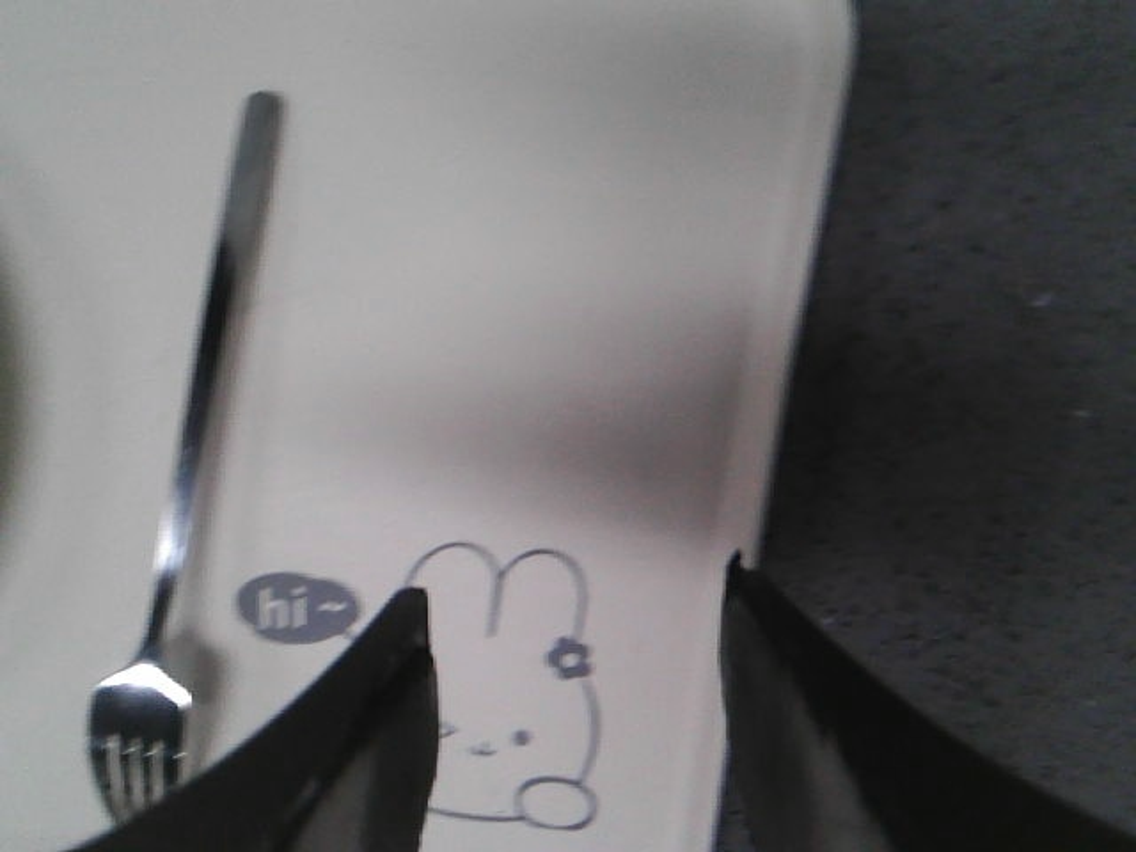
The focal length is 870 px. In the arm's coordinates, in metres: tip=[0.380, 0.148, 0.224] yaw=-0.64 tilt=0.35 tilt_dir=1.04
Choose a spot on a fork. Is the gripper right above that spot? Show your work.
Fork: pixel (139, 709)
Where the gripper would land: (598, 525)
Offset right in the image ≈ -0.113 m
Offset up in the image ≈ -0.039 m
Image right, in the arm's axes = (cos(yaw), sin(yaw)) = (cos(-0.64), sin(-0.64)) = (0.802, -0.597)
Image up, in the arm's axes = (-sin(yaw), cos(yaw)) = (0.597, 0.802)
Move = offset right · image right + offset up · image up = -0.113 · (0.802, -0.597) + (-0.039) · (0.597, 0.802) = (-0.114, 0.036) m
Goal = tip + move = (0.380, 0.148) + (-0.114, 0.036) = (0.266, 0.184) m
Length of the move = √((-0.114)² + 0.036²) = 0.120 m
Lined up (within 0.02 m)? 0.120 ≥ 0.02, so no
